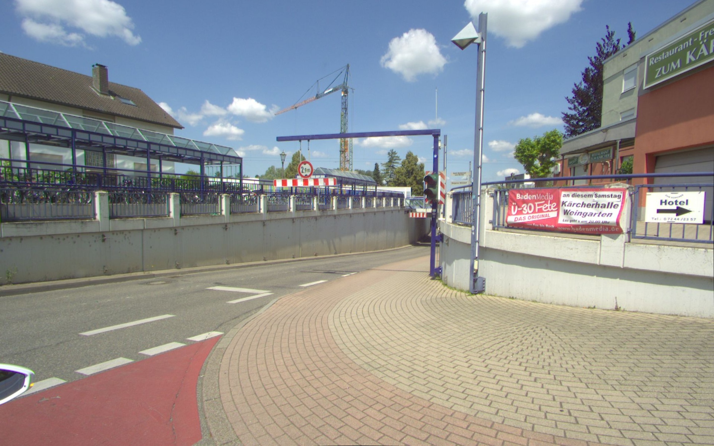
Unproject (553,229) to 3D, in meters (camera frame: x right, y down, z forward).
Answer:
(3.31, 0.00, 6.16)

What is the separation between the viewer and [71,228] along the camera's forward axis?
10.2 m

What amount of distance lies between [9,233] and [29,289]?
1406 millimetres

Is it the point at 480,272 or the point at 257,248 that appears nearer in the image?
the point at 480,272

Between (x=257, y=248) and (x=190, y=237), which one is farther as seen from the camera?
(x=257, y=248)

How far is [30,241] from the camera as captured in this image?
9.44m

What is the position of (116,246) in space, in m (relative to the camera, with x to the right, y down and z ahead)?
(-7.58, 0.50, 11.47)

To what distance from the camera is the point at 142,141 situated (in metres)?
14.8

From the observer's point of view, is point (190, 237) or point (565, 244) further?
point (190, 237)

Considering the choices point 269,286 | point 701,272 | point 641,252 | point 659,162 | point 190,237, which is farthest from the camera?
point 190,237

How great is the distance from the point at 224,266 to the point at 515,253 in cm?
1191

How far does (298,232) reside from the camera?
21.0m

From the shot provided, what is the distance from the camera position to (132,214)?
1216 centimetres

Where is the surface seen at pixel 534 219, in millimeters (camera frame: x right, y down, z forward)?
(3164, -174, 6537)

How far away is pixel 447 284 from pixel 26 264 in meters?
11.1

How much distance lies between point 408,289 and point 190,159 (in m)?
16.2

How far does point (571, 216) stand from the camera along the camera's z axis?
230 inches

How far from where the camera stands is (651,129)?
37.6 ft

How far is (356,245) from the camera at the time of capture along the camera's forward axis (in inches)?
1130

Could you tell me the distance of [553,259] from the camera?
20.0ft

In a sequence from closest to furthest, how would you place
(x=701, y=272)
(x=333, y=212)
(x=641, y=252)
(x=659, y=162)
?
(x=701, y=272)
(x=641, y=252)
(x=659, y=162)
(x=333, y=212)

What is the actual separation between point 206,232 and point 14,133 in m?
7.41

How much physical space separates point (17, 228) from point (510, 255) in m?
11.6
